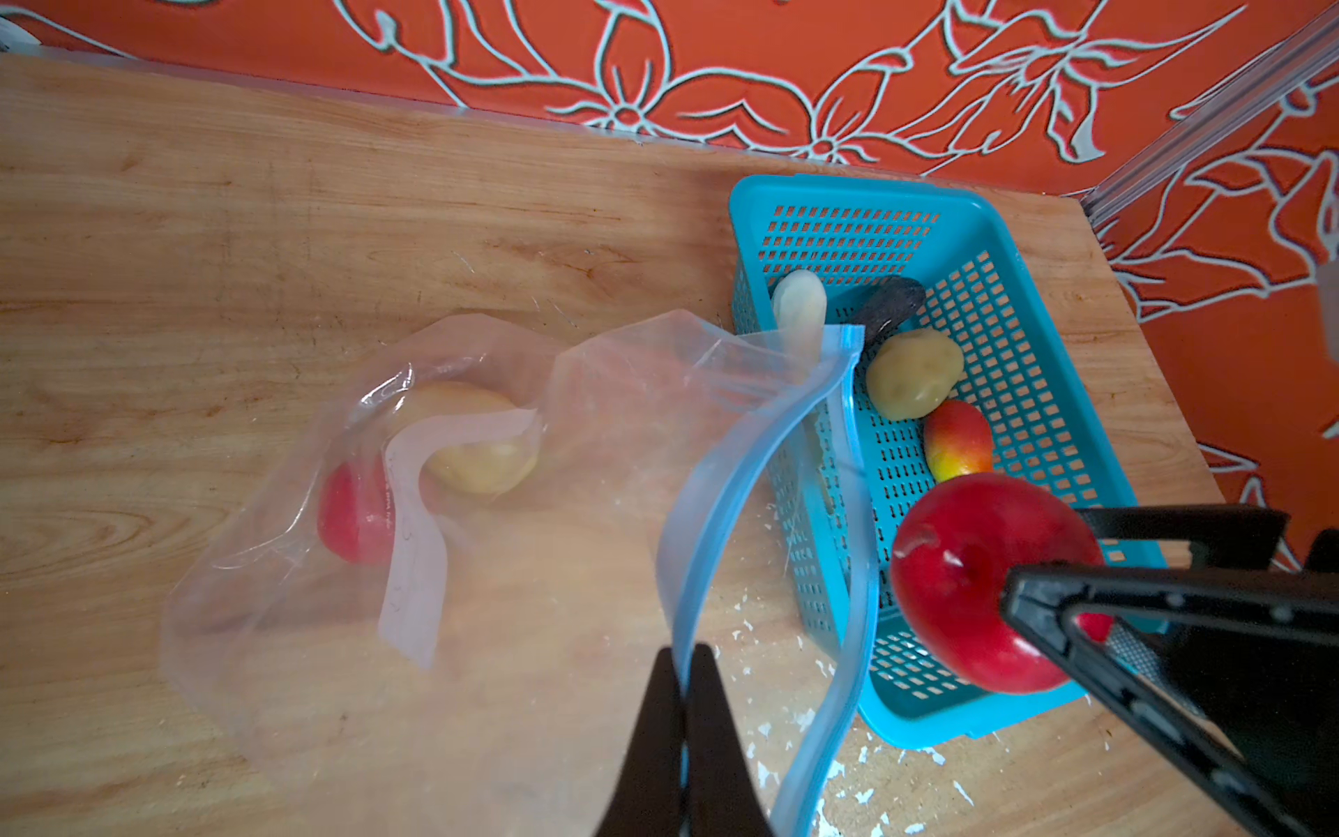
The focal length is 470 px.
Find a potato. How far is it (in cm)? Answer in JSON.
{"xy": [913, 373], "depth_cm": 39.7}
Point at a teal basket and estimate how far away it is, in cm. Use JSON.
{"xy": [862, 231], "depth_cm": 41.5}
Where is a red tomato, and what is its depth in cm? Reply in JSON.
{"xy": [987, 524], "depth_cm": 14.1}
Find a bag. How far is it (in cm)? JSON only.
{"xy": [415, 623], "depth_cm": 29.1}
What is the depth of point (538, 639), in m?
0.305
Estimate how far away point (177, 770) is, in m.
0.243
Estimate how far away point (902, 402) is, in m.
0.403
